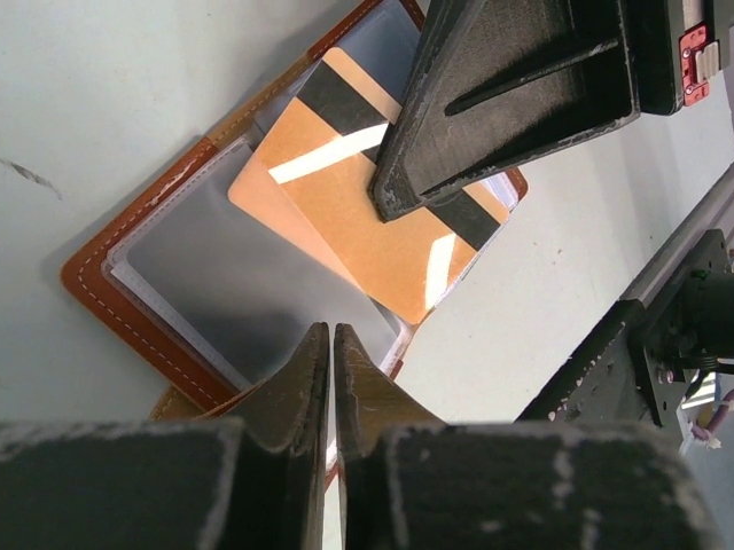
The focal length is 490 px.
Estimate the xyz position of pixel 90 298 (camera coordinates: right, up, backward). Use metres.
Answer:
(-0.068, -0.006, -0.116)

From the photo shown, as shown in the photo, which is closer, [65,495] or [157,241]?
[65,495]

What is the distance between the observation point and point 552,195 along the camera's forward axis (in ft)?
0.90

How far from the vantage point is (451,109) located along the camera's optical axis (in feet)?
0.48

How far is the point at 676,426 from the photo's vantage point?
35.4 centimetres

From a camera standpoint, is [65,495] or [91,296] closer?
[65,495]

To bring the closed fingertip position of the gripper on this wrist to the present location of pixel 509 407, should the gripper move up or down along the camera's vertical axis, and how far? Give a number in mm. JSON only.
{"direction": "down", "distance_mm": 45}

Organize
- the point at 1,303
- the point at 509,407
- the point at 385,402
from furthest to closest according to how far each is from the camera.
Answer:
1. the point at 509,407
2. the point at 1,303
3. the point at 385,402

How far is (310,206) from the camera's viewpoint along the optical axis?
0.15m

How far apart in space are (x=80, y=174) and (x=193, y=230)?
31mm

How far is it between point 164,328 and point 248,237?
0.04 meters

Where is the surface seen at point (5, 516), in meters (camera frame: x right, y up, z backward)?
(-0.022, -0.015, -0.029)

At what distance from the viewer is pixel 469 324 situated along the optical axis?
0.22 m

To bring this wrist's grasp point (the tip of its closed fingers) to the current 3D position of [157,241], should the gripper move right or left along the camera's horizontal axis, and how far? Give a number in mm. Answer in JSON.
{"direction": "left", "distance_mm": 46}

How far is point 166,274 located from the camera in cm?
13.2

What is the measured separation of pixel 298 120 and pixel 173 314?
0.215ft

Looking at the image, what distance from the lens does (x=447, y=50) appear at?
13.7cm

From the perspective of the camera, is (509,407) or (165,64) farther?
(509,407)

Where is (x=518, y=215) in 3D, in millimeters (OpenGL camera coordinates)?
(76, 29, -251)

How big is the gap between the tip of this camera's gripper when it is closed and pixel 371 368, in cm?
4.4

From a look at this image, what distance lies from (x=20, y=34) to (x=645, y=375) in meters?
0.35

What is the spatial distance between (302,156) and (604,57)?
0.09 metres

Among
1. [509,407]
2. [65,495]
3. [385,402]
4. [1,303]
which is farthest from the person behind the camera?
[509,407]

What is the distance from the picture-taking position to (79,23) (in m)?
0.12

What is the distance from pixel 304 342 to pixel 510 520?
0.326 ft

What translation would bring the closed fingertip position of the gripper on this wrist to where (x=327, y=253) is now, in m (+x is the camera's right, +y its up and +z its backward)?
(-0.002, 0.025, -0.009)

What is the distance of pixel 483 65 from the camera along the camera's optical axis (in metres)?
0.14
